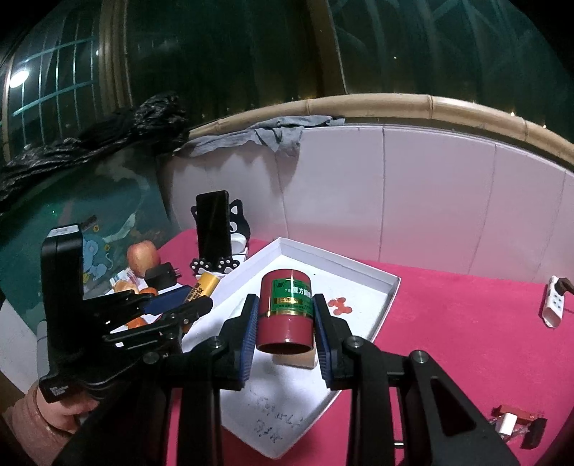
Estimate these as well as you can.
Which is closest to the camera between the spot at pixel [140, 153] and the spot at pixel [241, 397]? Reply in plain English. The spot at pixel [241, 397], by the look of it.
What's the straight distance from the spot at pixel [241, 397] over to the spot at pixel [118, 202]? A rough figure will do. Reply in plain English. Roughly 50 centimeters.
Which of the spot at pixel [421, 109] and the spot at pixel [182, 309] is the camera farther from? Reply in plain English. The spot at pixel [421, 109], it's more distant.
How far would I have to move to get from the spot at pixel [206, 167] to the spot at pixel [421, 109] in a straight line? A rough figure will do. Reply in plain English. Estimated: 46 centimeters.
